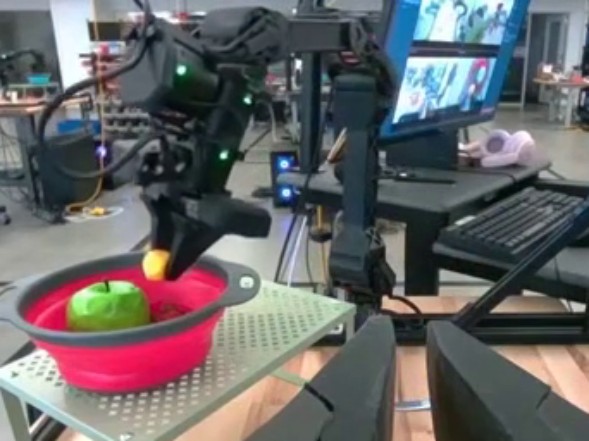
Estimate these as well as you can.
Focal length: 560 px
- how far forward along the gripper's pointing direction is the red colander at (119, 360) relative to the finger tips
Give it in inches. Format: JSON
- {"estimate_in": 10.2}
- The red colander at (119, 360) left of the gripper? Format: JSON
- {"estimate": true}
